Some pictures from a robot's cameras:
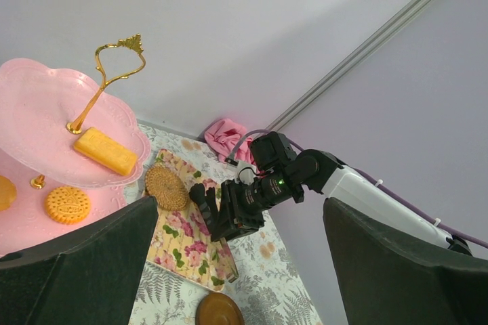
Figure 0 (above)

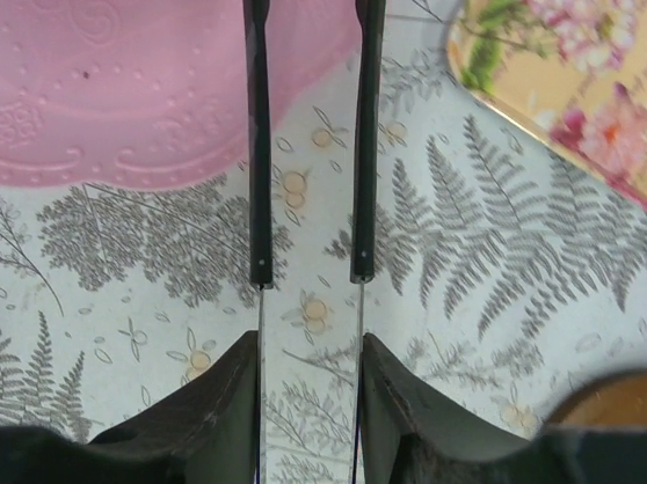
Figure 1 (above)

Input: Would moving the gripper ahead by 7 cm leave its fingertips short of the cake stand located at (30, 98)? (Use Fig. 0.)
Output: Yes
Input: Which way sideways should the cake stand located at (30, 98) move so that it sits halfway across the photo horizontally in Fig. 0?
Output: right
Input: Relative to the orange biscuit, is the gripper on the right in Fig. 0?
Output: Yes
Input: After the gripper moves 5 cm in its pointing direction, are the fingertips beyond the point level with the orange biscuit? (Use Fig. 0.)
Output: No
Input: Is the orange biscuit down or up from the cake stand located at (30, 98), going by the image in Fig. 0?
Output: down
